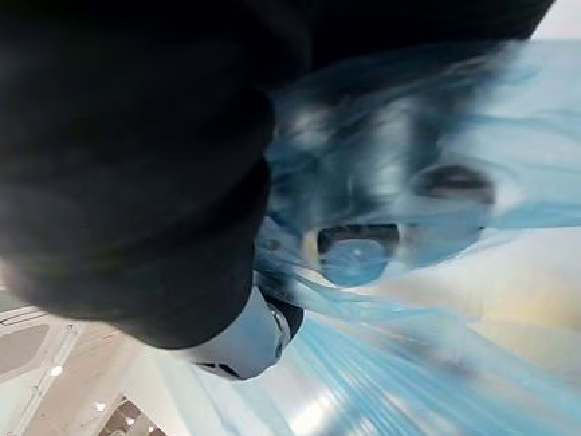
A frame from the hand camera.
Prompt: Give me the direct distance from the surface at (303, 93) to the surface at (179, 103).
A. 0.7 inches
B. 0.4 inches
C. 1.3 inches
D. 0.2 inches
Response: C

Prompt: Give me the direct distance from the surface at (295, 160) to the surface at (252, 321).
A. 3.4 inches
B. 2.1 inches
Response: B

Prompt: Give me the direct distance from the surface at (251, 373) to the surface at (255, 228).
A. 3.2 inches
B. 1.7 inches
Response: A

